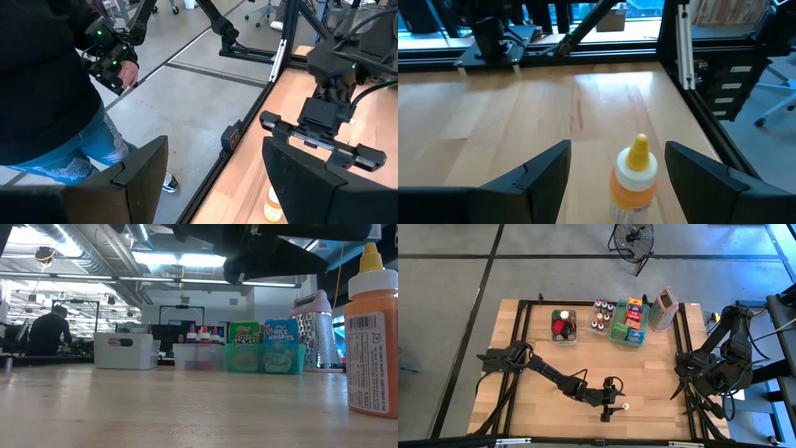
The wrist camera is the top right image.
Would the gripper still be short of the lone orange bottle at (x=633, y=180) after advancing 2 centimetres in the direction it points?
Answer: no
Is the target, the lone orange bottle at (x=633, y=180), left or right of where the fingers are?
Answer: right
